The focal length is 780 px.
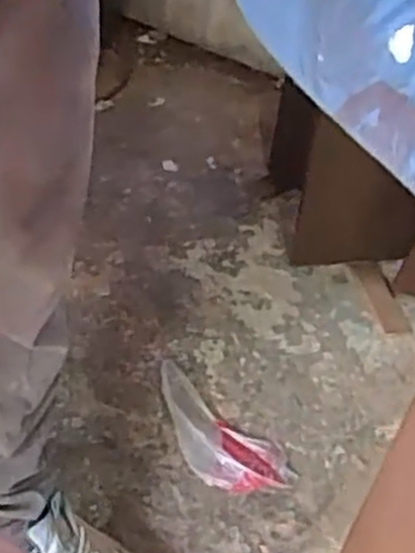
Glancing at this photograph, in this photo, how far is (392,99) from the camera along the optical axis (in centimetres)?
19.4

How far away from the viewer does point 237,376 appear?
1159mm

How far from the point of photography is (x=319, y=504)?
1.014m

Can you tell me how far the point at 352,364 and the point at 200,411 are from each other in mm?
274

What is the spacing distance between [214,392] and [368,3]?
37.61 inches

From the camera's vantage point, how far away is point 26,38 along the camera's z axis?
0.509 meters

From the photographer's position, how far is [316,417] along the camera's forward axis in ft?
3.674

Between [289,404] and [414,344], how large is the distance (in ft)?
0.854

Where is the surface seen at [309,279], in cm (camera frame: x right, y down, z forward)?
(17.7, 0.5, 136.4)

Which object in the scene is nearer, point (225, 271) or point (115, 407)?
point (115, 407)

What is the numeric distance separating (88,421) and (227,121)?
89.8 cm

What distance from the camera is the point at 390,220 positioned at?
133.0 cm

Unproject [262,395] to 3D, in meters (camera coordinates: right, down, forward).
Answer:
(0.080, 0.174, 1.139)

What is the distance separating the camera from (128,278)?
131.6 centimetres

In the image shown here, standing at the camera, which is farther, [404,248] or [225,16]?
[225,16]

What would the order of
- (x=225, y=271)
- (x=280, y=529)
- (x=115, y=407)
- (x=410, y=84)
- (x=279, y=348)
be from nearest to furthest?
(x=410, y=84) < (x=280, y=529) < (x=115, y=407) < (x=279, y=348) < (x=225, y=271)

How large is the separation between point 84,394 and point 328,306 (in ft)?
1.495

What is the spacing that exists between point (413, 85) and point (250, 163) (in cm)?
151.0

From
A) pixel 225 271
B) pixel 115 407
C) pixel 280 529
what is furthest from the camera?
pixel 225 271

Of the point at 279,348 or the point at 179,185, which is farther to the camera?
the point at 179,185

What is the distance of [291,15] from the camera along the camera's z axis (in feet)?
0.777

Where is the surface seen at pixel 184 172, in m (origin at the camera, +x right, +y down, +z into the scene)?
(-0.047, -0.209, 1.572)

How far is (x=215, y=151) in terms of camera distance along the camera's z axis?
64.64 inches
